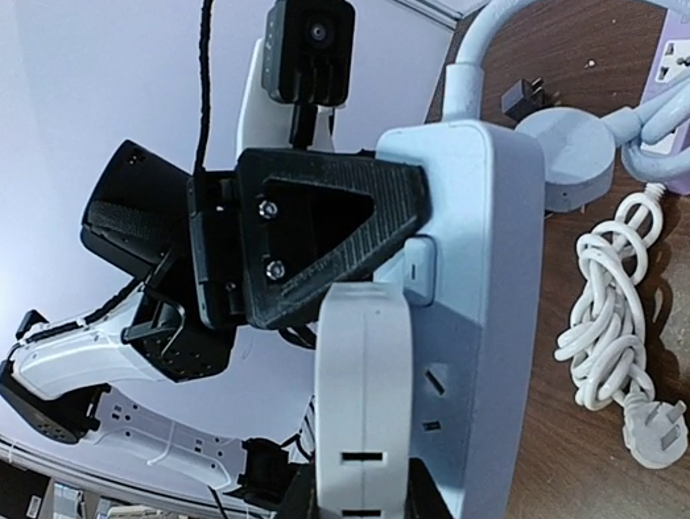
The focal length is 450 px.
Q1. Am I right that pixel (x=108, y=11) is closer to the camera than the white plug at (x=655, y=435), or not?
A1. No

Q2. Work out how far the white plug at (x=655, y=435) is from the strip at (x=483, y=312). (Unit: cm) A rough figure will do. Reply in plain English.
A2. Taking depth into account, the white plug at (x=655, y=435) and the strip at (x=483, y=312) are 16 cm apart.

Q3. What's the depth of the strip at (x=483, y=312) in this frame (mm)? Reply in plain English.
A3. The distance between the lens and the strip at (x=483, y=312) is 98 mm.

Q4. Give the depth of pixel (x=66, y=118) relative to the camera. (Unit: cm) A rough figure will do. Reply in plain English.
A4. Measured from the camera, pixel (x=66, y=118) is 60 cm away.

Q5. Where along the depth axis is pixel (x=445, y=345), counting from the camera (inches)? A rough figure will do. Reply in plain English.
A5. Pixel (x=445, y=345) is at a depth of 4 in.

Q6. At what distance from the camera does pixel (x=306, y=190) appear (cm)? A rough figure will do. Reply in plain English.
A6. The camera sees pixel (x=306, y=190) at a depth of 15 cm.

